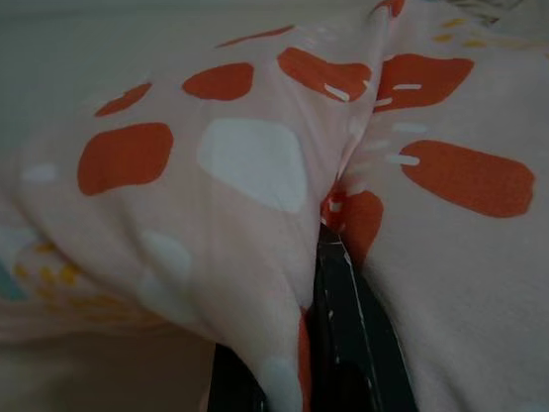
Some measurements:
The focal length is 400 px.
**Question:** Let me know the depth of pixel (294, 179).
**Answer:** About 84 millimetres.

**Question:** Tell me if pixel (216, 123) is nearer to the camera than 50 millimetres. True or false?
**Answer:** False.

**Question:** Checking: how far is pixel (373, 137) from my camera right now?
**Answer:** About 118 millimetres.

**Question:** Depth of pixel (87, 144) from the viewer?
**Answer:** About 100 millimetres.

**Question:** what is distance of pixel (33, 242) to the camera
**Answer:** About 92 millimetres.

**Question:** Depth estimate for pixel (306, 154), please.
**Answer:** About 95 millimetres.

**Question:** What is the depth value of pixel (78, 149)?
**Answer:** About 100 millimetres.

